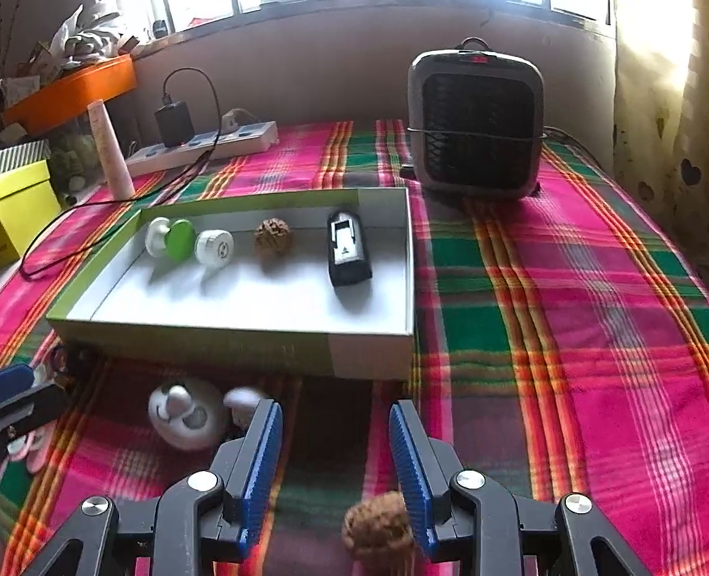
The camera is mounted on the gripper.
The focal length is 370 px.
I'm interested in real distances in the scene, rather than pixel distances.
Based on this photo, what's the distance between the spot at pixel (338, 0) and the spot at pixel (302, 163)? Roughly 35 centimetres
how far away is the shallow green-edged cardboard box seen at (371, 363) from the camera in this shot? Roughly 17 centimetres
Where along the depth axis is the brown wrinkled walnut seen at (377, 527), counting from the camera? Roughly 10 centimetres
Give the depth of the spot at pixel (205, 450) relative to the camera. Roughly 16 centimetres
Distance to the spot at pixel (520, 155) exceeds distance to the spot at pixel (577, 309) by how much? Roughly 7 centimetres
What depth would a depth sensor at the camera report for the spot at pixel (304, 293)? Roughly 24 centimetres
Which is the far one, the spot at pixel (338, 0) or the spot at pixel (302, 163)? The spot at pixel (338, 0)
